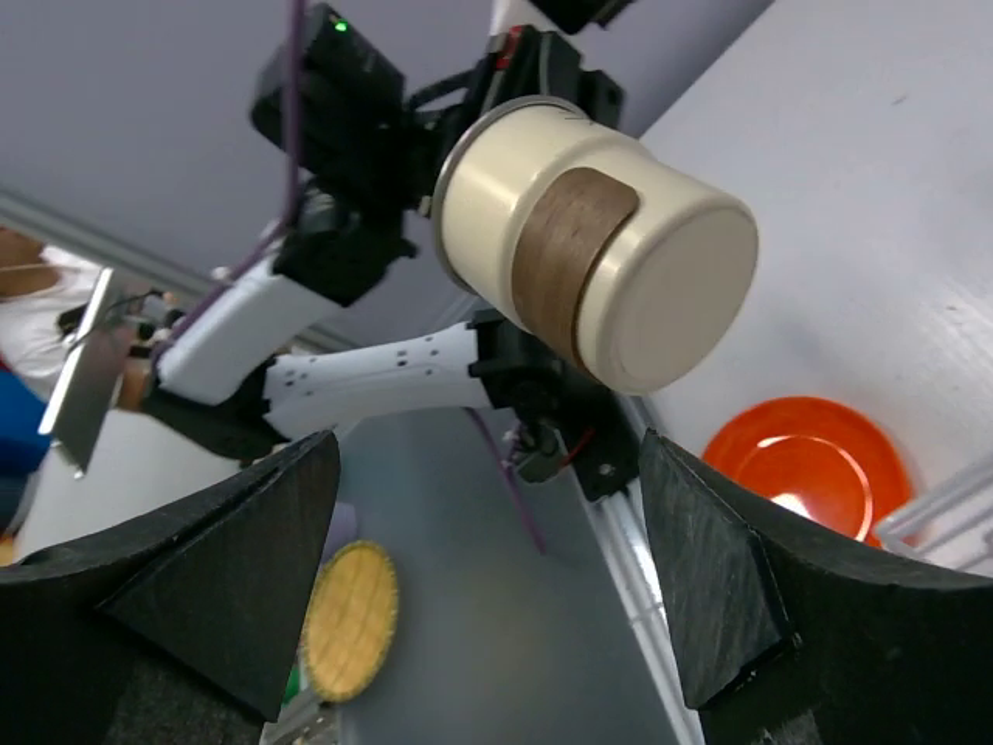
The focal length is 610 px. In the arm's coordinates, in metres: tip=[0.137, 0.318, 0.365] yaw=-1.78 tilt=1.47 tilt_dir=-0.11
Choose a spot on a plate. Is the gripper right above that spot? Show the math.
Plate: pixel (809, 453)
Where the gripper would land: (919, 622)
Offset right in the image ≈ -0.033 m
Offset up in the image ≈ 0.117 m
Image right, in the arm's axes = (cos(yaw), sin(yaw)) = (cos(-1.78), sin(-1.78)) = (-0.208, -0.978)
Image up, in the arm's axes = (-sin(yaw), cos(yaw)) = (0.978, -0.208)
Move = offset right × image right + offset up × image up = -0.033 × (-0.208, -0.978) + 0.117 × (0.978, -0.208) = (0.121, 0.008) m
Target = tip + move = (0.137, 0.318) + (0.121, 0.008) = (0.258, 0.326) m
Length of the move = √(0.121² + 0.008²) = 0.121 m
Lined up (within 0.02 m)? 0.121 ≥ 0.02, so no
